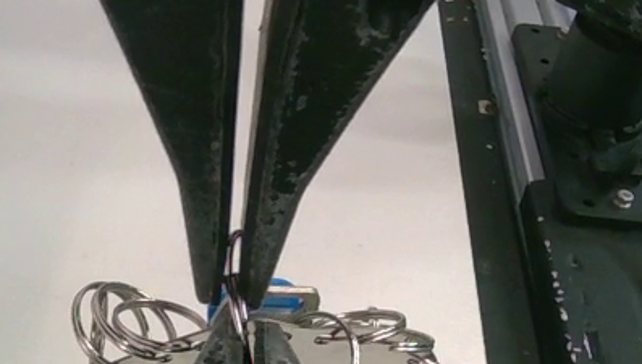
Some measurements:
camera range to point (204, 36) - 9 cm
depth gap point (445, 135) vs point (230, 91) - 36 cm
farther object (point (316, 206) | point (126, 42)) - point (316, 206)
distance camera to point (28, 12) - 51 cm
